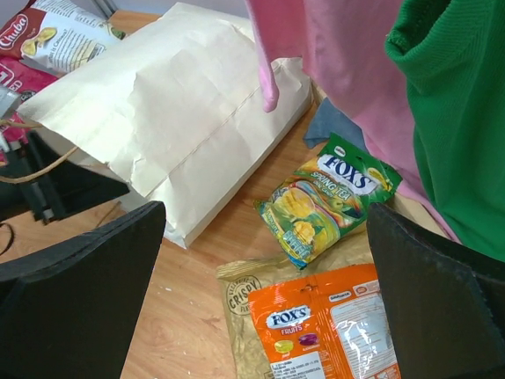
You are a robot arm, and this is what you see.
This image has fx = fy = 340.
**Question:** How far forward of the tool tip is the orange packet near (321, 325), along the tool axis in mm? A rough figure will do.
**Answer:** 11 mm

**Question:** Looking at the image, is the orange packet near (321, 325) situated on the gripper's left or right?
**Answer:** Right

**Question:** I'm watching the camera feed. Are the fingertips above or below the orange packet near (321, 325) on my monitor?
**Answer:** Above

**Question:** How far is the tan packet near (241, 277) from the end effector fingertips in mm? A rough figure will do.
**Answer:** 270 mm

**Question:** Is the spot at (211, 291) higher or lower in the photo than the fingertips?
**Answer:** Lower

